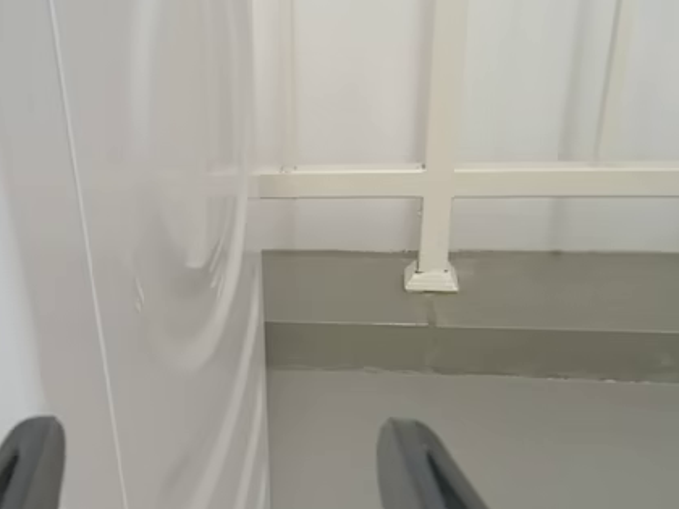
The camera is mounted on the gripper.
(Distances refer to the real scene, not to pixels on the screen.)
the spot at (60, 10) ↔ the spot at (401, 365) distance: 0.94 metres
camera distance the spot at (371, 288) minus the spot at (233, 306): 0.67 metres
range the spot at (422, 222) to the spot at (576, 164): 0.22 metres
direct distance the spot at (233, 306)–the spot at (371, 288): 0.68 metres
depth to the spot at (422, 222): 1.24 metres
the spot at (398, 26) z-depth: 1.25 metres
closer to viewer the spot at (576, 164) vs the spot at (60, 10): the spot at (60, 10)
